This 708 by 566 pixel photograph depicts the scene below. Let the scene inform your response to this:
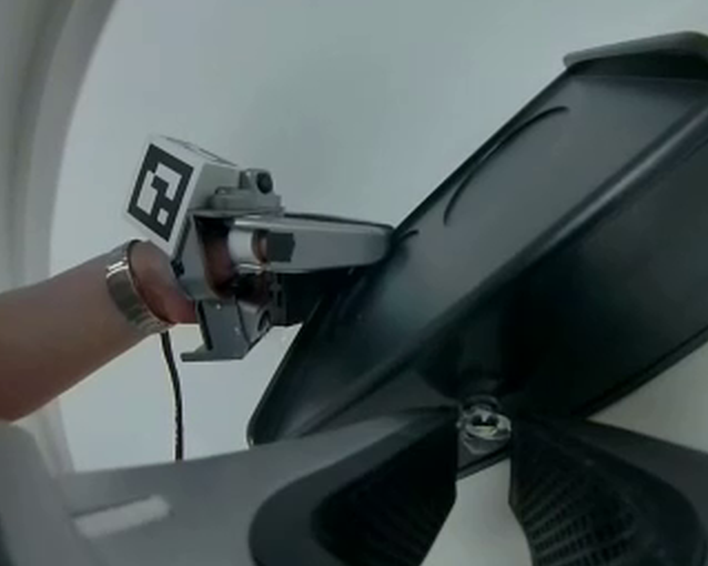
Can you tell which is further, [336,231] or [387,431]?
[336,231]

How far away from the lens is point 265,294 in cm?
25.7

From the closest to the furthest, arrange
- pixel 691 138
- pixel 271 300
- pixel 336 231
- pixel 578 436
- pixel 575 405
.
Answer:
pixel 691 138 → pixel 578 436 → pixel 575 405 → pixel 336 231 → pixel 271 300

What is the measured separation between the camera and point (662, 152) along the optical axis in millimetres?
56

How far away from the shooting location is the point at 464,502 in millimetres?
145

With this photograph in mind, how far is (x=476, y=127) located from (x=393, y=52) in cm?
12.6

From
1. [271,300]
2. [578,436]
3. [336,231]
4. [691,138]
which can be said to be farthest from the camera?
[271,300]

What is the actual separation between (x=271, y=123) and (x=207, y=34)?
136mm

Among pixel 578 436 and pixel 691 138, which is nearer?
pixel 691 138

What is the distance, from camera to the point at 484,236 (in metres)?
0.117

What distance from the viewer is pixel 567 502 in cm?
6.6

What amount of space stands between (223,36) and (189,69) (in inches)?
2.40

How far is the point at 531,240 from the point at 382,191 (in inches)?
13.11

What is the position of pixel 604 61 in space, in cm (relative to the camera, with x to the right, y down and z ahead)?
(10.6, -10.3, 10.3)

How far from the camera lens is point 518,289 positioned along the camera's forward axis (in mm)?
95

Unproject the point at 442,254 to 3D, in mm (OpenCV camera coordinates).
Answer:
(37, -12, 141)

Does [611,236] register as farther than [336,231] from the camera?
No

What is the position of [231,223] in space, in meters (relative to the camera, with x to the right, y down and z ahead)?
(-0.077, -0.036, 0.218)

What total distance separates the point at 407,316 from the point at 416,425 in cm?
5.1

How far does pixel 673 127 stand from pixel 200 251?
23.9cm

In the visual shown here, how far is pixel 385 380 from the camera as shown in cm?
12.8

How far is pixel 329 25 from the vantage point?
0.321 m

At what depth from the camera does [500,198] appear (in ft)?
0.408
